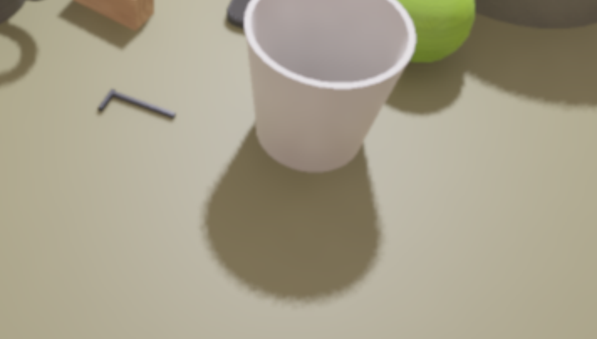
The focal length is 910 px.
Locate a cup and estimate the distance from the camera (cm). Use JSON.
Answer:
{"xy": [322, 47], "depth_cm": 53.2}

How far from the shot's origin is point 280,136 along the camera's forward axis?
1.634ft

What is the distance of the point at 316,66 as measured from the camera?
54.1cm

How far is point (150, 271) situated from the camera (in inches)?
18.32

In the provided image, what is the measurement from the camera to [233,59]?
569mm

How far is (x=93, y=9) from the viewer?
582mm
